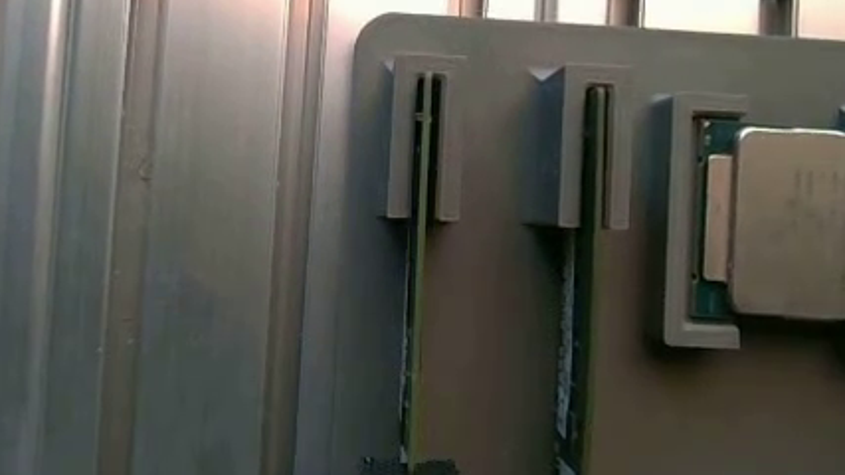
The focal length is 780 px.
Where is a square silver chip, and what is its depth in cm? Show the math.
Pixel: (814, 190)
Edge pixels: (810, 319), (818, 131)
Size in the image = sqrt((818 - 810)**2 + (319 - 131)**2) = 188 px
Actual size ~ 4.2 cm
Depth = focal length * actual size / size in the image = 780 * 4.2 / 188 = 17.4 cm
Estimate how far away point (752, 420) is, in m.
0.18
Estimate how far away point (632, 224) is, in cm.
18.6
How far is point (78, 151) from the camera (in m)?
0.19
